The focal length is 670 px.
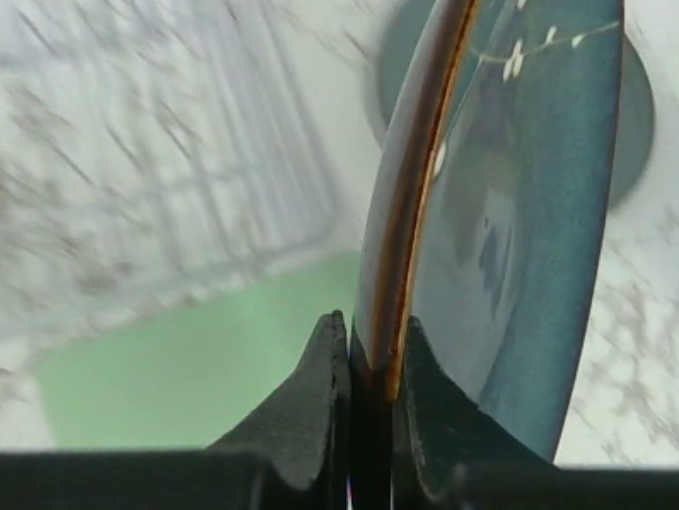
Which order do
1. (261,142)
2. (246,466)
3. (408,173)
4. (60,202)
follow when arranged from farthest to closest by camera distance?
(261,142) → (60,202) → (408,173) → (246,466)

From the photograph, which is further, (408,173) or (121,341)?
(121,341)

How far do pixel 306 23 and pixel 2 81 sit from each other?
209 mm

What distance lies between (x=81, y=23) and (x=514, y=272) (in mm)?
374

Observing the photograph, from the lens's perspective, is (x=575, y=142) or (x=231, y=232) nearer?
(x=575, y=142)

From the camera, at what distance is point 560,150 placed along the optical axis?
0.778ft

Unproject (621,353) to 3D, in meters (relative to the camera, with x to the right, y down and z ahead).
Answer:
(0.205, 0.072, 0.473)

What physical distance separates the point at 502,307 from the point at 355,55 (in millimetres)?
321

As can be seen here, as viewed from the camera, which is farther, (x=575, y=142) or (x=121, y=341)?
(x=121, y=341)

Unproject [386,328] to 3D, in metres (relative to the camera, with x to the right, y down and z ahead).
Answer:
(0.007, 0.011, 0.101)

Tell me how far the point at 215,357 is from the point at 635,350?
0.976 feet

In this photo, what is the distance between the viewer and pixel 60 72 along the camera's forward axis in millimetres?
455

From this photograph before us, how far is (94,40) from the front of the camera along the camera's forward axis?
1.523 feet

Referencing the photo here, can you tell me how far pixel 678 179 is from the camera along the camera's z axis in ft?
1.698

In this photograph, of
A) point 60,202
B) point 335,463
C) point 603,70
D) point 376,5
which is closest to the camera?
point 335,463

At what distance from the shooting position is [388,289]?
0.095m

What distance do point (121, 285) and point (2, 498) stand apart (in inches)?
16.18

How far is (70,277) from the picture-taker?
0.424m

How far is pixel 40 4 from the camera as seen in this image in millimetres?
464

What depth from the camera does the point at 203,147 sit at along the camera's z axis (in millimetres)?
459

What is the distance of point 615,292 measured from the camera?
0.484 m

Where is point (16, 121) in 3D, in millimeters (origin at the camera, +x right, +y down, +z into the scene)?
(-208, -86, 442)

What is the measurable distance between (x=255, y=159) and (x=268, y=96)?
0.049 metres
